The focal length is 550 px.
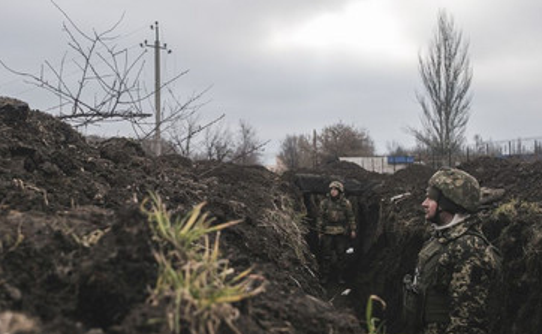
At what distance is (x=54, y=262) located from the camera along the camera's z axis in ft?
5.79

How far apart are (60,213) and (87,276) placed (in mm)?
816

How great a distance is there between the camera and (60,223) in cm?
203

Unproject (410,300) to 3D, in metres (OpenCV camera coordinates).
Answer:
(1.09, 1.06, 4.50)

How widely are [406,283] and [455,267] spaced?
61 cm

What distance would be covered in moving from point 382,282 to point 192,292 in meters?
8.36

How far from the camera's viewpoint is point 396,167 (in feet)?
105

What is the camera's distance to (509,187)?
9.66m

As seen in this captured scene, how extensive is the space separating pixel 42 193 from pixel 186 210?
0.86 metres

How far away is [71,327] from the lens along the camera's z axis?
54.9 inches

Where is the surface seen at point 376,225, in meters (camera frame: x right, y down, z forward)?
(2.21, 1.26, 12.09)

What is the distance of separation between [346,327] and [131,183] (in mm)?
1992

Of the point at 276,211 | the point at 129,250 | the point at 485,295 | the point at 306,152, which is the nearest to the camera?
the point at 129,250

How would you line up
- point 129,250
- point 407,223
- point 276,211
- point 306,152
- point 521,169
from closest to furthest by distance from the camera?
1. point 129,250
2. point 276,211
3. point 407,223
4. point 521,169
5. point 306,152

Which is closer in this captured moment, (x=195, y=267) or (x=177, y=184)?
(x=195, y=267)

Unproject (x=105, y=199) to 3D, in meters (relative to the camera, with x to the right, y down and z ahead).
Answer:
(-0.93, 0.19, 3.00)

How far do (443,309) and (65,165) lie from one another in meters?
2.94

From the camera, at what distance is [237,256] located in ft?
8.08

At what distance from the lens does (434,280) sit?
14.1ft

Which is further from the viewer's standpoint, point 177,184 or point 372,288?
point 372,288

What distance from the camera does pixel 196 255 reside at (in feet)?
6.25

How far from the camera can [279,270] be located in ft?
10.7
